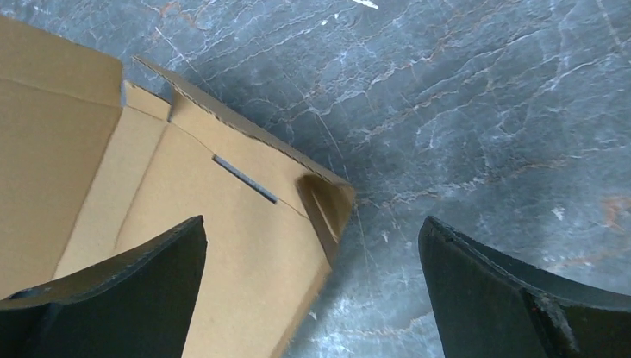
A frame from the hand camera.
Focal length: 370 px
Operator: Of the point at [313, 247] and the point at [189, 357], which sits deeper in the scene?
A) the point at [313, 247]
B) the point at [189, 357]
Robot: B
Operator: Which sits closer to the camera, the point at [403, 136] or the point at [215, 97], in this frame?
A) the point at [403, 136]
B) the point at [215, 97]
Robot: A
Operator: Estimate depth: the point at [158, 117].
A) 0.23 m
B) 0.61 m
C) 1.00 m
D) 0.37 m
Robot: A
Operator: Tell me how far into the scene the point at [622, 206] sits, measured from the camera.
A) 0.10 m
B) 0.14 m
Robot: B
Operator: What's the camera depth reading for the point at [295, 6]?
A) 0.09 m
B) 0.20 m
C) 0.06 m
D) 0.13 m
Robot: B
